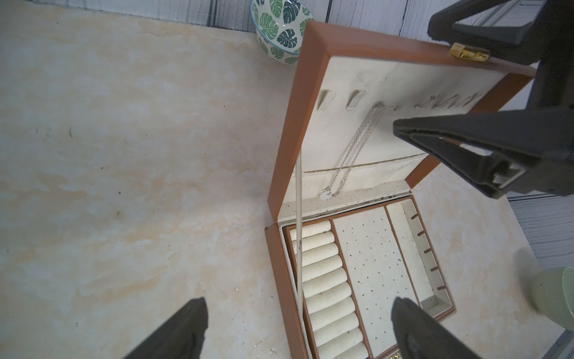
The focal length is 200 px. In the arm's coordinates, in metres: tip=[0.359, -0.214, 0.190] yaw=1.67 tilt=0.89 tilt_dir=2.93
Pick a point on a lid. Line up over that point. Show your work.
Lid: pixel (359, 69)
Where the gripper would land: (243, 283)
Gap right in the picture: about 0.025 m
Gap up in the picture: about 0.109 m
Picture right, in the arm's axes = (cos(yaw), sin(yaw)) = (cos(1.67), sin(1.67)) = (-0.099, 0.995)
Picture up, in the arm's axes = (-sin(yaw), cos(yaw)) = (-0.995, -0.099)
Move = gap right * picture right + gap up * picture up = 0.025 * (-0.099, 0.995) + 0.109 * (-0.995, -0.099) = (-0.111, 0.014) m
Target = tip + move = (0.359, -0.214) + (-0.111, 0.014) = (0.248, -0.200) m
Length of the move = sqrt((-0.111)^2 + 0.014^2) = 0.112 m
Lined up to begin with (within 0.02 m)? 0.112 >= 0.02, so no
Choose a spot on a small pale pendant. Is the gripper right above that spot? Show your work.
Small pale pendant: pixel (326, 195)
Where the gripper would land: (243, 283)
Gap right in the picture: about 0.081 m
Gap up in the picture: about 0.093 m
Picture right, in the arm's axes = (cos(yaw), sin(yaw)) = (cos(1.67), sin(1.67)) = (-0.099, 0.995)
Picture up, in the arm's axes = (-sin(yaw), cos(yaw)) = (-0.995, -0.099)
Move = gap right * picture right + gap up * picture up = 0.081 * (-0.099, 0.995) + 0.093 * (-0.995, -0.099) = (-0.101, 0.071) m
Target = tip + move = (0.359, -0.214) + (-0.101, 0.071) = (0.258, -0.143) m
Length of the move = sqrt((-0.101)^2 + 0.071^2) = 0.123 m
Lined up (within 0.02 m)? 0.123 >= 0.02, so no
